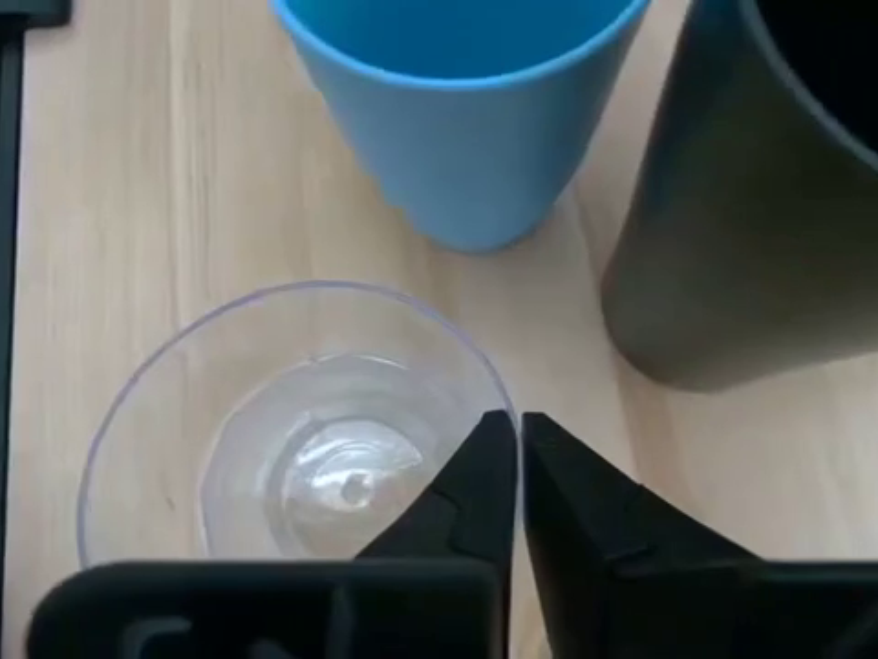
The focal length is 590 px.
Q: What vertical correction in the tool frame aligns the tool tip with the blue cup at <458, 110> (cm)? Roughly is fine.
A: About 6 centimetres up.
Q: Relative to my gripper, is the blue cup at <458, 110> on the left or the right?
A: Going by the photo, left.
Q: How far is the blue cup at <458, 110> from where the picture was taken (cm)? Roughly is fine.
A: The blue cup at <458, 110> sits about 11 centimetres away.
